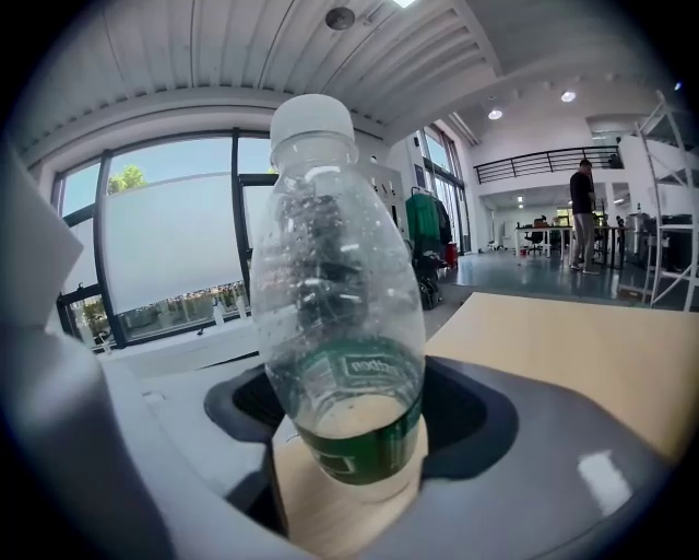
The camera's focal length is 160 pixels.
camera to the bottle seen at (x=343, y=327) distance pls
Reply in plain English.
The distance from the camera to the bottle seen at (x=343, y=327) is 0.05 meters.
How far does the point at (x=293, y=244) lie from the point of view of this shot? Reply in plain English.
The distance from the camera to the point at (x=293, y=244) comes out to 0.05 meters.
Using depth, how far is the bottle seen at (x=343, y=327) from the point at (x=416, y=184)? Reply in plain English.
The actual distance between the bottle seen at (x=343, y=327) and the point at (x=416, y=184) is close to 3.18 meters.
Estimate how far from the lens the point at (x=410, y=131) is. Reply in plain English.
The range from the camera to the point at (x=410, y=131) is 1.84 meters.
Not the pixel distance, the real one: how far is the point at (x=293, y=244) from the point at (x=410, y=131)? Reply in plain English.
The direct distance between the point at (x=293, y=244) and the point at (x=410, y=131) works out to 2.82 meters.
